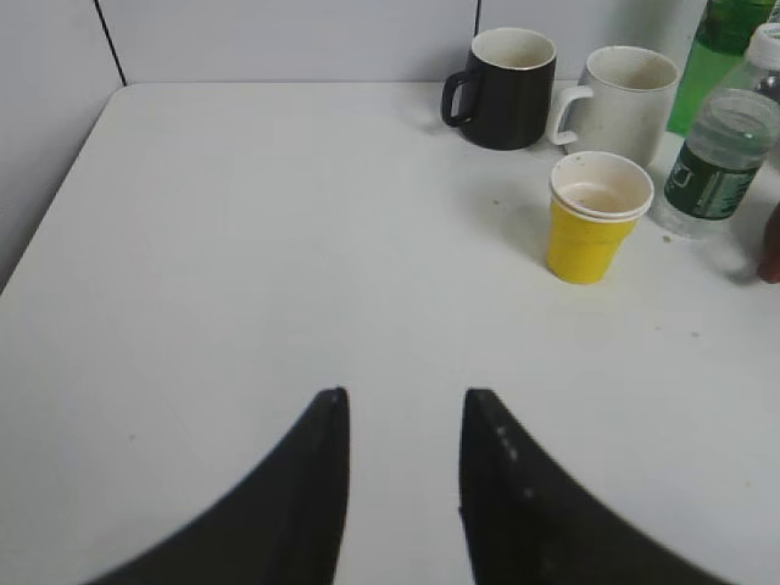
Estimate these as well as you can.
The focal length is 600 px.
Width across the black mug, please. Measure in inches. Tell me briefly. Around 3.9 inches across.
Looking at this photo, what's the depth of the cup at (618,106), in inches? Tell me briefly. Estimated at 20.8 inches.
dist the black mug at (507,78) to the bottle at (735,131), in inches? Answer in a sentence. It comes to 7.6 inches.
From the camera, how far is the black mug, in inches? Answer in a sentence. I'd say 21.6 inches.
